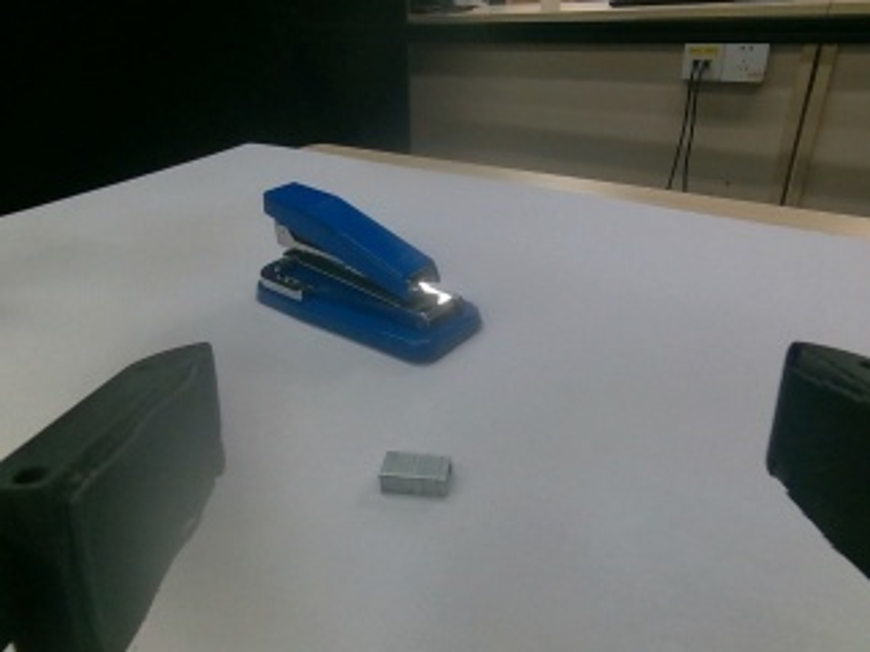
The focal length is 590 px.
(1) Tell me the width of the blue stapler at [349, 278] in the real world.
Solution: Just about 5.7 centimeters.
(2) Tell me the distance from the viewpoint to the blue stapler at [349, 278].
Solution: Maybe 30.7 centimeters.
